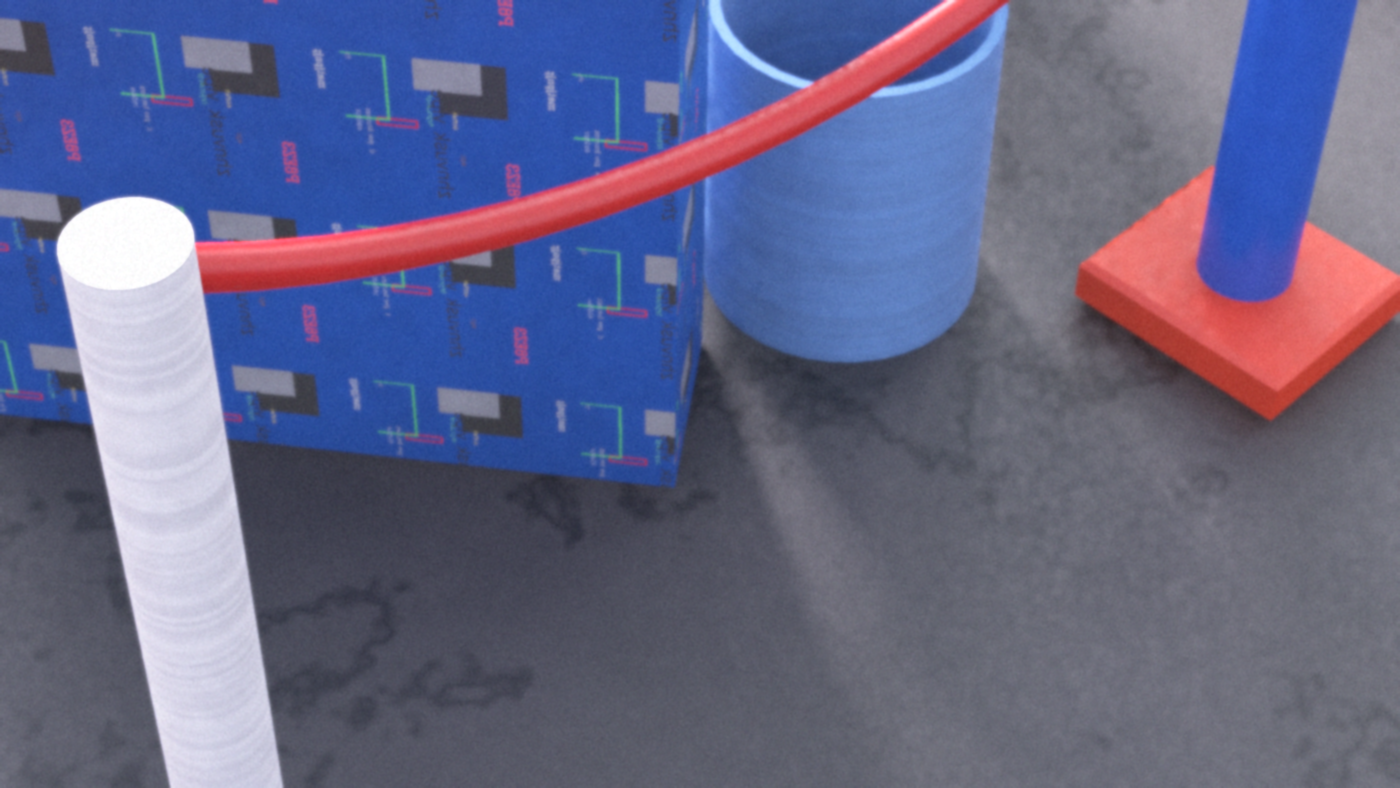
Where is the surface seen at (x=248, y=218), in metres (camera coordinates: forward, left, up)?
(0.655, 0.108, 0.042)

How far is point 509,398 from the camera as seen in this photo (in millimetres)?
688

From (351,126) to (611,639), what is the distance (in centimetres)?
14.1

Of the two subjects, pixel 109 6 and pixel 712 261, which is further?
pixel 712 261

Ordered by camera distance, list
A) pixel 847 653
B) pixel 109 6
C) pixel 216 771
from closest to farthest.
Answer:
pixel 216 771
pixel 109 6
pixel 847 653

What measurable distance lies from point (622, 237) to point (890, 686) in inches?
4.99

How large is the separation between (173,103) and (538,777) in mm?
179

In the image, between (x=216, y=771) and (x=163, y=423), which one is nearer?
(x=163, y=423)

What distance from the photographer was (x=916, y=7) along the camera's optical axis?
0.736 m

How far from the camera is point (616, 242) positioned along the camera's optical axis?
2.113 feet

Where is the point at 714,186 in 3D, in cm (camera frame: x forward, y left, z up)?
(72.5, -0.4, 5.5)

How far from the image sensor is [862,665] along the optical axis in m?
0.665

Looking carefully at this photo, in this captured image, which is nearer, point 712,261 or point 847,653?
point 847,653

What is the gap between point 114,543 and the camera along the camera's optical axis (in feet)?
2.259

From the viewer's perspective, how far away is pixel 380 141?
0.631 meters

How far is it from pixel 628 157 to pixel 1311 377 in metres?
0.213

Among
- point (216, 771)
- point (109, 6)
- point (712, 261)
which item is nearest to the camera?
point (216, 771)

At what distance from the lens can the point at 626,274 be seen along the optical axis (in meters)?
0.651

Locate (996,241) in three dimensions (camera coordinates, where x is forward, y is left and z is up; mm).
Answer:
(771, -84, 43)

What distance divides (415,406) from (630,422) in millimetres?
55

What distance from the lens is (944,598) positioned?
68.0 cm

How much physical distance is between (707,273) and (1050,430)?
0.105 meters

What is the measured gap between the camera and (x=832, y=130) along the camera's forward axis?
0.679 metres
